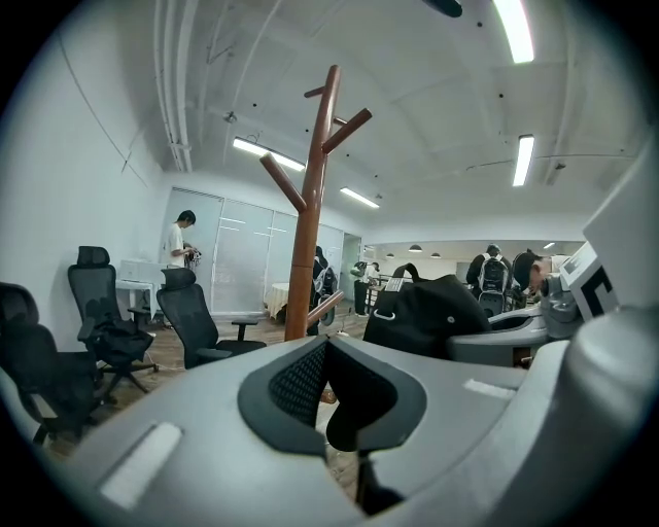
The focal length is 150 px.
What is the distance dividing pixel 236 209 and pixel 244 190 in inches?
17.15

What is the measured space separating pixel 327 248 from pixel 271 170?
418.9 centimetres

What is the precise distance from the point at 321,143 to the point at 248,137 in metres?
3.402

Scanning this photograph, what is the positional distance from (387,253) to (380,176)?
2.900 metres

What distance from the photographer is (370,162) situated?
313.1 centimetres

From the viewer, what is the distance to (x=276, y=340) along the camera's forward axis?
215.7cm

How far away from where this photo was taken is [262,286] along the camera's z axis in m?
3.224

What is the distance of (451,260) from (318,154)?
19.342ft

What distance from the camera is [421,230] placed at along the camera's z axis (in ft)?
12.979

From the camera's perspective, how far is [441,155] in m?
2.451

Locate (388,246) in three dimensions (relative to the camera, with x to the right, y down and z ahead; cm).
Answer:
(198.2, -50.8, 500.5)

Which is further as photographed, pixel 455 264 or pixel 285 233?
pixel 455 264

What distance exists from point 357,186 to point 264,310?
4.026 metres

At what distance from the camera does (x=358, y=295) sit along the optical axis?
3.806 m

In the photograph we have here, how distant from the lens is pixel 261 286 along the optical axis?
320.9 cm

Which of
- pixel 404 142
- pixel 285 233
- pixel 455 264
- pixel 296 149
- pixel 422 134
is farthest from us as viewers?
pixel 455 264

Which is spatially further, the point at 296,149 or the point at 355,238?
the point at 355,238

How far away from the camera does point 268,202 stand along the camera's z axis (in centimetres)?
316.8

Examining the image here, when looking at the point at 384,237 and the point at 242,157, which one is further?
the point at 384,237

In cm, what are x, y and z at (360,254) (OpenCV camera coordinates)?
(104.8, -23.1, 512.4)

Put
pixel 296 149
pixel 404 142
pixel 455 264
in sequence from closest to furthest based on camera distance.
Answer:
pixel 404 142 < pixel 296 149 < pixel 455 264

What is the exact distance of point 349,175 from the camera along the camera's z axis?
3673mm

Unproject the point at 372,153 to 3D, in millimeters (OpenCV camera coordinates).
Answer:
(912, -2312, 2875)
